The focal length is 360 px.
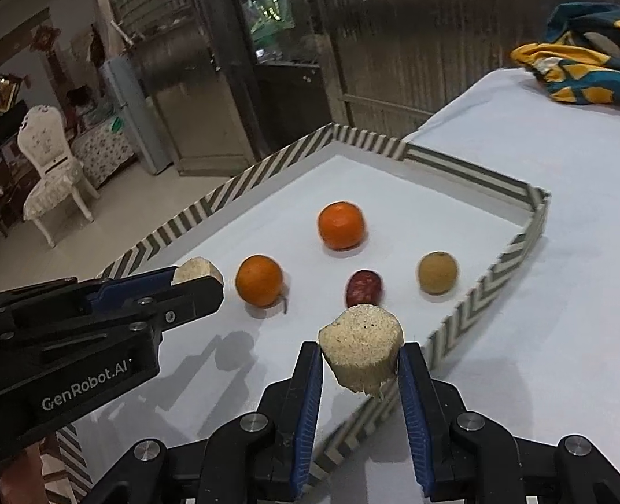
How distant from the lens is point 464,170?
0.244 meters

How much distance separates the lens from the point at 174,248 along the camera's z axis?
0.969 ft

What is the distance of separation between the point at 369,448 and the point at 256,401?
2.71 inches

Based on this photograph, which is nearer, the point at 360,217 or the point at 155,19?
the point at 360,217

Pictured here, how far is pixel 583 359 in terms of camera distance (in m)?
0.145

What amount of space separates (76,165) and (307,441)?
3.025 metres

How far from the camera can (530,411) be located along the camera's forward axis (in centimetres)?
13.9

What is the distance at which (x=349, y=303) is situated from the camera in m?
0.205

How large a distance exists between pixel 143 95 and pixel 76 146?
3.062 ft

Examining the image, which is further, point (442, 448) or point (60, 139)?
point (60, 139)

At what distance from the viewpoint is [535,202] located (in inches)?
8.04

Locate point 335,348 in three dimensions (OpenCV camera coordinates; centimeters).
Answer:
(0.8, 3.2, 11.7)

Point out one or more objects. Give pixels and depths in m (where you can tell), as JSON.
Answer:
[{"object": "striped-rim tray", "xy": [472, 172], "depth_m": 0.238}, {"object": "tan round fruit", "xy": [438, 273], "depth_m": 0.194}, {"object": "colourful cloth", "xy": [617, 56]}, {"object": "red date", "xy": [364, 289], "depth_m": 0.203}]

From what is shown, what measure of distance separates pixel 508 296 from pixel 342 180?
186 mm

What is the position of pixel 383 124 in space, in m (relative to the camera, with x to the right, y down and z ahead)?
(0.224, -0.405, 1.067)

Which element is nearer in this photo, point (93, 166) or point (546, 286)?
point (546, 286)

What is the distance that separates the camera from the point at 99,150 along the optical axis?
272.2 cm

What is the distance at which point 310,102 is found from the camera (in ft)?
4.955
